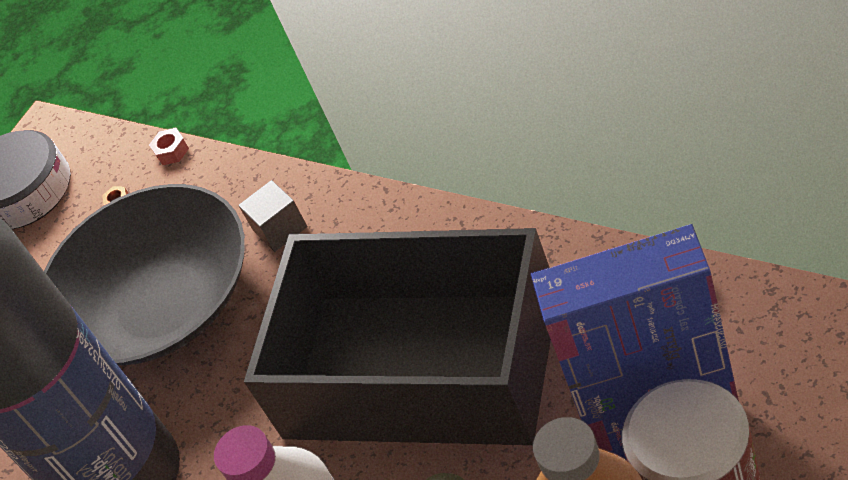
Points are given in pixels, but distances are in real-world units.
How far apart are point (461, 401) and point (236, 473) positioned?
0.18 meters

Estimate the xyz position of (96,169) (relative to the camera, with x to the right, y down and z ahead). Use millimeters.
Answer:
(-271, -58, 1210)

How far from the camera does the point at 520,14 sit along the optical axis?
138.9cm

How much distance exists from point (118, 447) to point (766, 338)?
0.42 metres

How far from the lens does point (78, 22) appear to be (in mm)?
2848

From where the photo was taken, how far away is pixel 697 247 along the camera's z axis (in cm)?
76.6

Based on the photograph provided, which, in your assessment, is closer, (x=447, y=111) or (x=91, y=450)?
(x=91, y=450)

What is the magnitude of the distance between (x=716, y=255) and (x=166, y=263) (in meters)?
0.41

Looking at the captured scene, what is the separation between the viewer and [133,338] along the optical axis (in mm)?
1074

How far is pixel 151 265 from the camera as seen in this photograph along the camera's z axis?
111.6 cm

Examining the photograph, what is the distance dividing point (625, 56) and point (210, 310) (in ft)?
1.67

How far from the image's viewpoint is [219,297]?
1069 millimetres

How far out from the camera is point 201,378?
1.04 meters

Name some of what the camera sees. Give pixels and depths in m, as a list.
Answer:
- nut (169, 146): 1.202 m
- bowl (151, 269): 1.114 m

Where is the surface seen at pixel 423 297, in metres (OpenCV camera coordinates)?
(0.000, 0.040, 1.023)

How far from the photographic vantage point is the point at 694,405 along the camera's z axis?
2.526 ft

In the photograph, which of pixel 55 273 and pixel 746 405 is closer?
pixel 746 405

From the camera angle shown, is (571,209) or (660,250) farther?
(571,209)
